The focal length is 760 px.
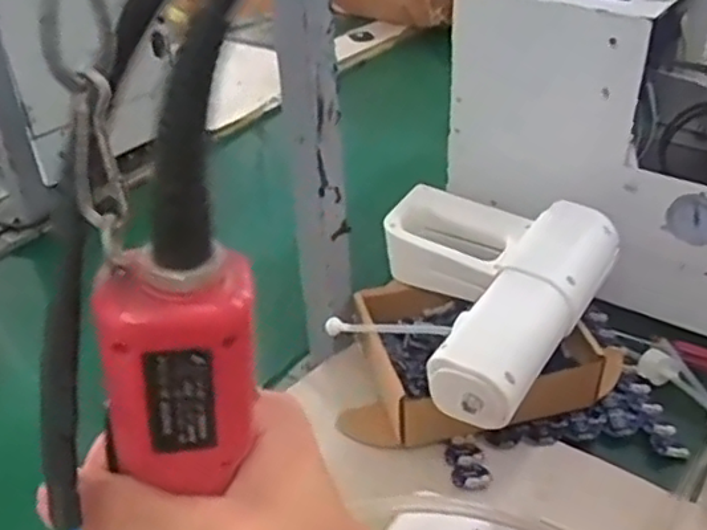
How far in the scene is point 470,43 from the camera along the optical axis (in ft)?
2.129

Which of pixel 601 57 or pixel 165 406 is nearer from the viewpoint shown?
pixel 165 406

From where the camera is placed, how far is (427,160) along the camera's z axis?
139.8 cm

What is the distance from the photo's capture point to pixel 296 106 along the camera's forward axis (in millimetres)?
540

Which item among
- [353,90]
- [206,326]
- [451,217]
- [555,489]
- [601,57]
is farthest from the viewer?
[353,90]

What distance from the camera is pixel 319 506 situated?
0.807 ft

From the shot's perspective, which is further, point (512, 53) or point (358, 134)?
point (358, 134)

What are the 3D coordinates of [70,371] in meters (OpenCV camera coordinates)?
(-0.073, 0.028, 0.199)

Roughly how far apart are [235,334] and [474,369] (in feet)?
1.038

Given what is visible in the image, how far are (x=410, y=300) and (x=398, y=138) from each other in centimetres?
76.8

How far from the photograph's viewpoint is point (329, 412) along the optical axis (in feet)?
2.012

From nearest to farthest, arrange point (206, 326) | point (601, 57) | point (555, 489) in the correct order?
point (206, 326), point (555, 489), point (601, 57)

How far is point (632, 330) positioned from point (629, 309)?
2.9 centimetres

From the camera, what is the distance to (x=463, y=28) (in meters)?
0.645

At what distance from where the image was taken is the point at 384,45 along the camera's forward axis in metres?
1.394

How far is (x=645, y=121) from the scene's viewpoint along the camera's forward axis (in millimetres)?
716

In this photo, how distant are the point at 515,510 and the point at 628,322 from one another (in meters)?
0.245

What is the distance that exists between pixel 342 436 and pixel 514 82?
1.090 ft

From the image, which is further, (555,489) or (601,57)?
(601,57)

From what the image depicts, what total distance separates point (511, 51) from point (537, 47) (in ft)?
0.076

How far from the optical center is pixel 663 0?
1.980 feet

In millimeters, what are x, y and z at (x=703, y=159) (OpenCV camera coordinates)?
(323, -97, 687)

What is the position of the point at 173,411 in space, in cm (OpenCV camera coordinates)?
(-4.8, 3.9, 20.4)
